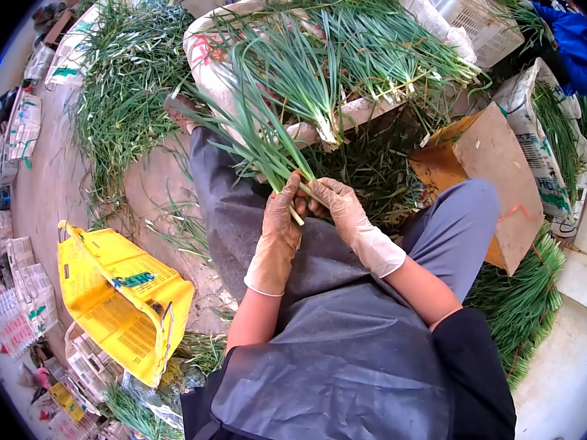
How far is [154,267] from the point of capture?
80.2cm

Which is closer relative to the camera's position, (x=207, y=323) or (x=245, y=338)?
(x=245, y=338)

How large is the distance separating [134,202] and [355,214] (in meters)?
1.007

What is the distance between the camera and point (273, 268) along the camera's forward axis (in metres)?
0.356

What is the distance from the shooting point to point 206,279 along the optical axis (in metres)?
0.892

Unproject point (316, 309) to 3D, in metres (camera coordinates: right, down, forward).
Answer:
(0.033, 0.134, 0.317)

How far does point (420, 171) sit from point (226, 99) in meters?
0.677

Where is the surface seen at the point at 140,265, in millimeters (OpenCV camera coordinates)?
(-629, 179, 750)

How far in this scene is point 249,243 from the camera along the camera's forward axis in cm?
42.7

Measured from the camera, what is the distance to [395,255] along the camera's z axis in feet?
1.062

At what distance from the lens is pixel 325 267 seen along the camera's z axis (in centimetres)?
37.7

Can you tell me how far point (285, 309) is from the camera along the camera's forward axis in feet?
1.319

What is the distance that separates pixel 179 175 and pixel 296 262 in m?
0.700

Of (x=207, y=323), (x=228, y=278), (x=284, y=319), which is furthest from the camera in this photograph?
(x=207, y=323)

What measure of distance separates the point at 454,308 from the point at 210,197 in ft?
1.692

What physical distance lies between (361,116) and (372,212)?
337 mm

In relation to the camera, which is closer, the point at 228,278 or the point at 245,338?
the point at 245,338

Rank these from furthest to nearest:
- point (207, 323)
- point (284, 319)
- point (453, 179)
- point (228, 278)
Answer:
point (207, 323) → point (453, 179) → point (228, 278) → point (284, 319)

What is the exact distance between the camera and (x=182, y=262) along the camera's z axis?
2.931ft

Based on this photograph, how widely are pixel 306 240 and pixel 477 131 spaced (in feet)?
1.782

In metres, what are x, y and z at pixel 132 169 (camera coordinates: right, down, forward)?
(-0.770, -0.241, 0.849)

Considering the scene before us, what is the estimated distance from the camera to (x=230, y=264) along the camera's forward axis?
0.448 meters

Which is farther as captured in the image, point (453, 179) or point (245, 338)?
point (453, 179)
